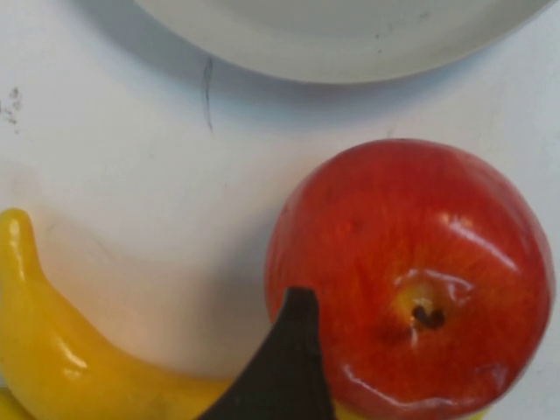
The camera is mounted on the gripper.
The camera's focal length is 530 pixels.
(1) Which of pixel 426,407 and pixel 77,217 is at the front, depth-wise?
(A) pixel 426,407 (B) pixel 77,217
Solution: A
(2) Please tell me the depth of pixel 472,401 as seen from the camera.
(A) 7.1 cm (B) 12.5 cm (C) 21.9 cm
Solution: B
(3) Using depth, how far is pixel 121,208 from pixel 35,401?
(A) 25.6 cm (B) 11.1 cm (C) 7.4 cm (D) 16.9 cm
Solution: C
